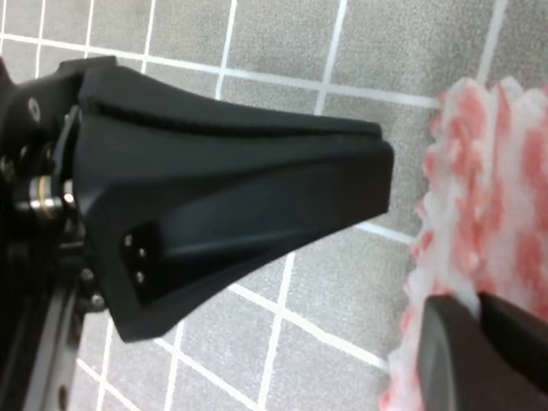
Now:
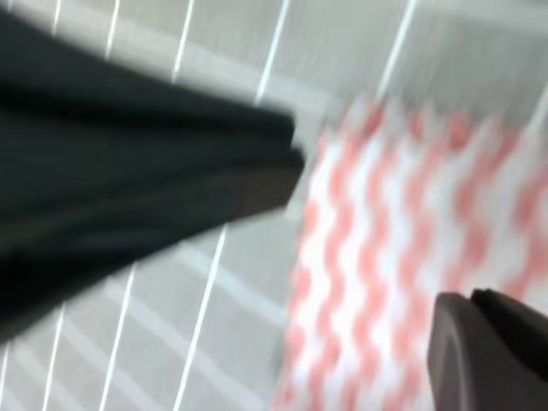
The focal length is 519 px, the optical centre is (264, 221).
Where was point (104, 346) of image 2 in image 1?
[153, 392]
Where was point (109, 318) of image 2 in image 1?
[158, 359]
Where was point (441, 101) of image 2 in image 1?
out of view
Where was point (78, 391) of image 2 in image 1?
out of view
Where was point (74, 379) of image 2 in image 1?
out of view
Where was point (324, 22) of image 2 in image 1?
out of view
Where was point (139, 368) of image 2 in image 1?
out of view
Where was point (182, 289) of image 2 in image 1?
[244, 318]
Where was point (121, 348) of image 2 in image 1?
[173, 395]
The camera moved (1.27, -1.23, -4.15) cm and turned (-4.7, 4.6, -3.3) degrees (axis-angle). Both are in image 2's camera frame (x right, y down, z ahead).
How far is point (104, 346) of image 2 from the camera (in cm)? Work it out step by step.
Same point in image 1: (153, 392)
Lens distortion: small
Without the rotation = (153, 392) rotated by (4.7, -4.6, 3.3) degrees = (103, 341)
Disparity in y = 341 - 346 = -5 px, too small to triangulate
Depth ~ 27.9 cm
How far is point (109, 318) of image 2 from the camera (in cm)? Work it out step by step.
Same point in image 1: (158, 359)
Lens distortion: small
Without the rotation = (158, 359) rotated by (4.7, -4.6, 3.3) degrees = (109, 309)
Disparity in y = 309 - 318 = -9 px, too small to triangulate
Depth ~ 27.4 cm
